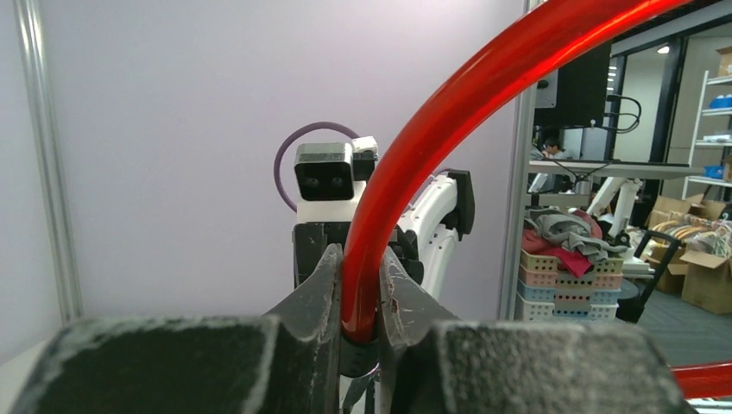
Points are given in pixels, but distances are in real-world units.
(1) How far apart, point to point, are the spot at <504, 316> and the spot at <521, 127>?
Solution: 43.1 cm.
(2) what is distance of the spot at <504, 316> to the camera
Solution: 85.8 cm.
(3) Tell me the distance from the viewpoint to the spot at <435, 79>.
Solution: 77.5 cm.
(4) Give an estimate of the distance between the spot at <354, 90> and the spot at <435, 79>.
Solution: 17.1 cm.
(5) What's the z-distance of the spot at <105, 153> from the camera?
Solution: 81.4 cm.
